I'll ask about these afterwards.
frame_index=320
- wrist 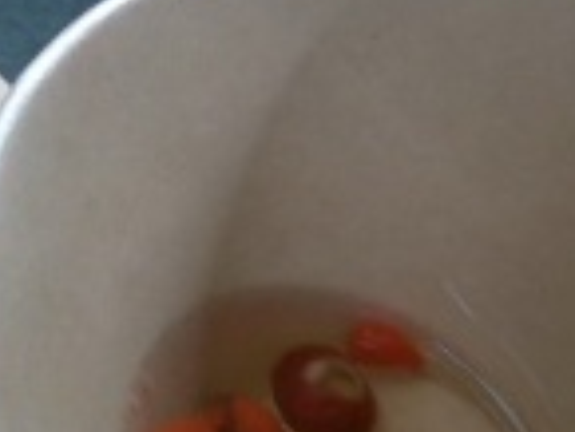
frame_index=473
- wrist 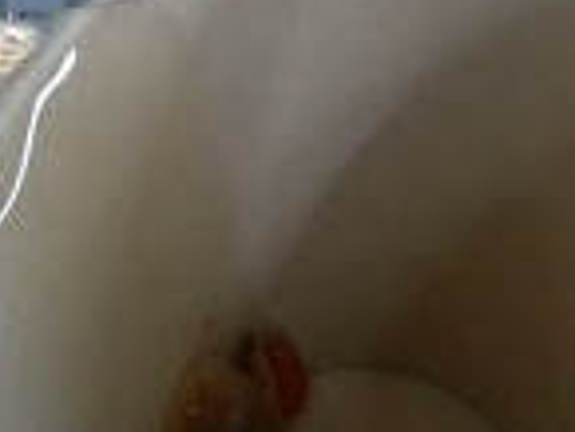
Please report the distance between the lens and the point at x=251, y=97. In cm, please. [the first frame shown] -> 10.2
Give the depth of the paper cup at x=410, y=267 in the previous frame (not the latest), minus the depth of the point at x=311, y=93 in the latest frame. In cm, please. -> 2.5
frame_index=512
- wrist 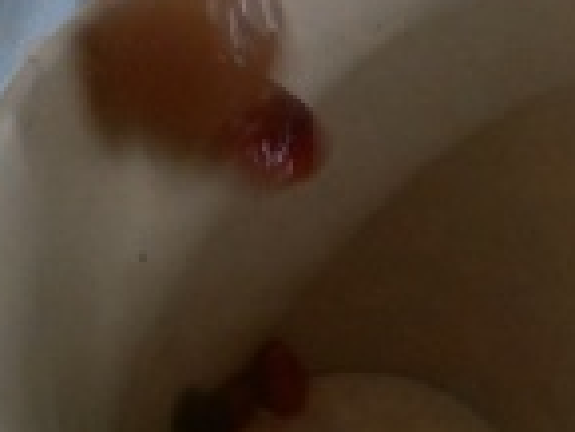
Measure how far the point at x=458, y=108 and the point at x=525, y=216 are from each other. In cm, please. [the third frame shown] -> 1.8
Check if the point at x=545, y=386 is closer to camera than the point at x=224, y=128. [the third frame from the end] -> no
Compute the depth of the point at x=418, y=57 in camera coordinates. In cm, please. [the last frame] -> 10.2
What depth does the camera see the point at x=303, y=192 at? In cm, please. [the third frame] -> 11.8
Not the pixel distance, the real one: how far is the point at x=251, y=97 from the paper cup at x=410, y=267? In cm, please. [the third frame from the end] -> 4.3
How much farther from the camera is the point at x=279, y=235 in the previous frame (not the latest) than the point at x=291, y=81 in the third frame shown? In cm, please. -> 2.5
